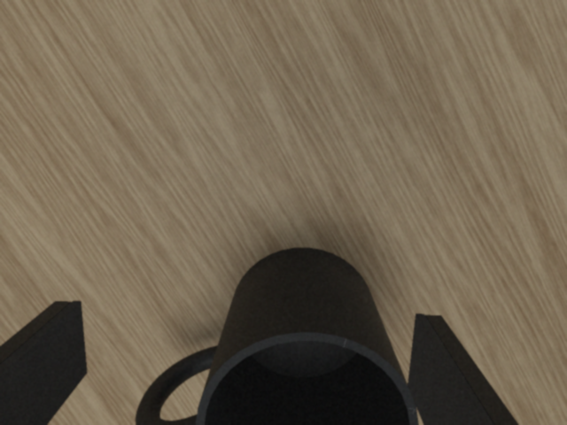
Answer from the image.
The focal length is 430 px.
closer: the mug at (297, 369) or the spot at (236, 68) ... The spot at (236, 68).
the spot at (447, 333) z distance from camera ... 102 millimeters.
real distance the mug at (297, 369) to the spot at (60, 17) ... 207 millimeters.
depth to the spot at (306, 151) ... 209 millimeters.
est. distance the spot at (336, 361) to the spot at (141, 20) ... 193 millimeters.
